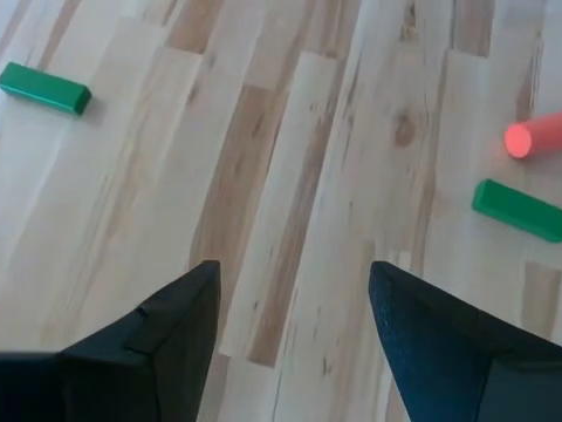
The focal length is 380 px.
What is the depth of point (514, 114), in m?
0.351
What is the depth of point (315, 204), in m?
0.322
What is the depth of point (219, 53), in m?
0.359
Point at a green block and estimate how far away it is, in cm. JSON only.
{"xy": [502, 203], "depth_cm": 31.3}
